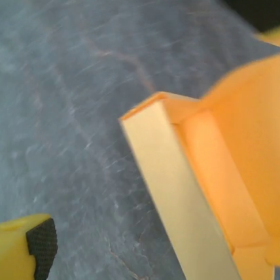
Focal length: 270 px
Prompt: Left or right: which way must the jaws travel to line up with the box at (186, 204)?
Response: right

